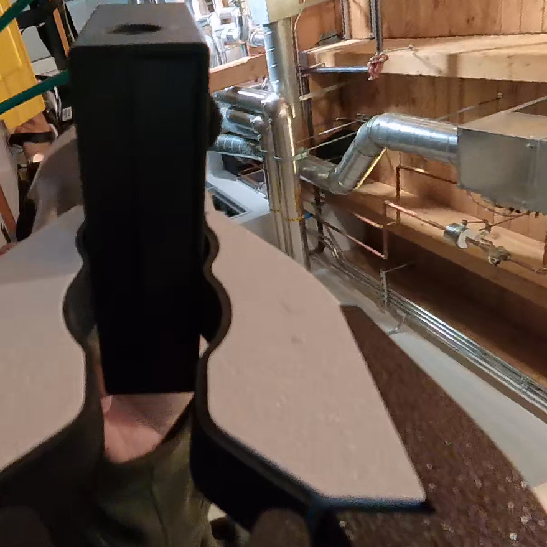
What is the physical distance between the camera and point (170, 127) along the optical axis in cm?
9.0

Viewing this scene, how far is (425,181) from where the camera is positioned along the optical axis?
425.9 centimetres

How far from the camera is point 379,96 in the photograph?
4.338 m

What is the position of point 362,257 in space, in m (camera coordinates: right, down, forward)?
(0.709, -0.158, 4.861)

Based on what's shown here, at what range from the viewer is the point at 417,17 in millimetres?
3711

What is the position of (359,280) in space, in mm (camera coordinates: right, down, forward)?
(643, 42, 4588)

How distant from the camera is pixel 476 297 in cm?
420.4

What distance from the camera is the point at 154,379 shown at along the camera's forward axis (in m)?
0.120

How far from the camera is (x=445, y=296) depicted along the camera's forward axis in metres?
4.280

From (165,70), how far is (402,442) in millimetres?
69

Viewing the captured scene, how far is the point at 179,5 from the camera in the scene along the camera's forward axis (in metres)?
0.109

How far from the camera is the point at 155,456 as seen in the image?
9.56 inches

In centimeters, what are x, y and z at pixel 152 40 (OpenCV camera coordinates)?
(-2.2, -4.1, 8.3)
